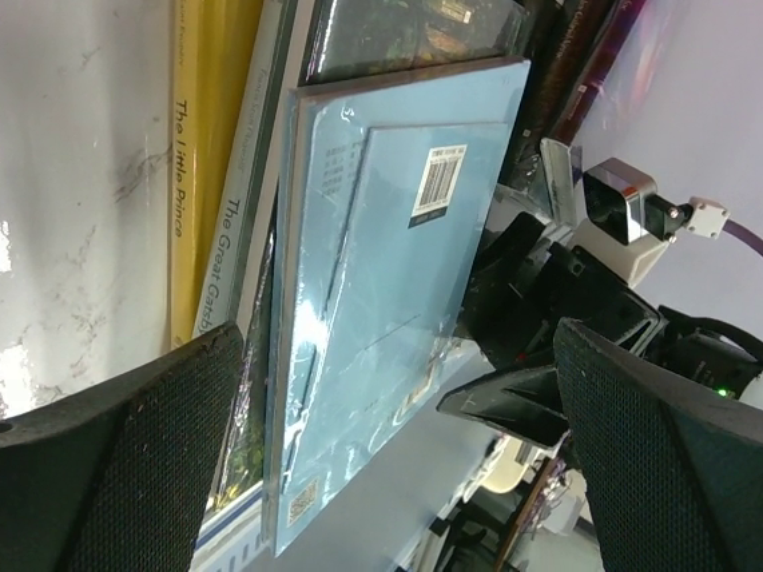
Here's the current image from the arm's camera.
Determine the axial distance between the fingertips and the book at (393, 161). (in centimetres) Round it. About 6 centimetres.
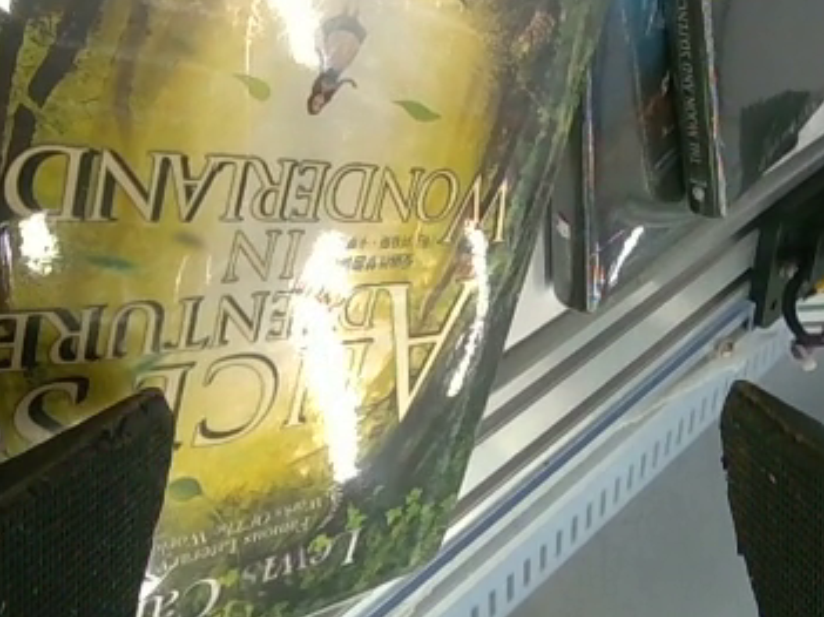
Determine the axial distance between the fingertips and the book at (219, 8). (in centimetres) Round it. About 4 centimetres.
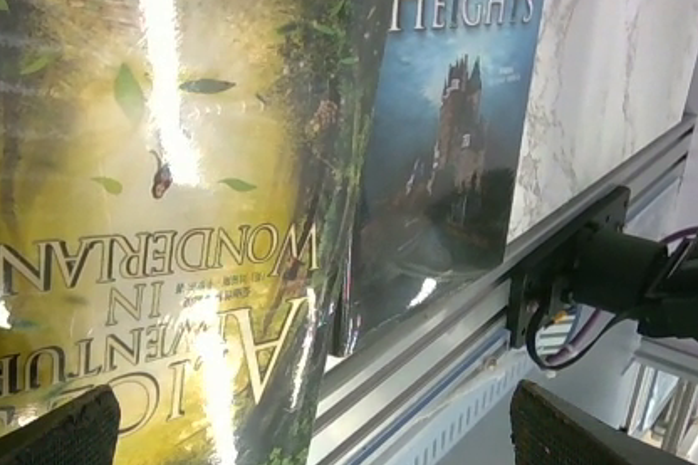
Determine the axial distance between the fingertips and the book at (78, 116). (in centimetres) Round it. About 4 centimetres.
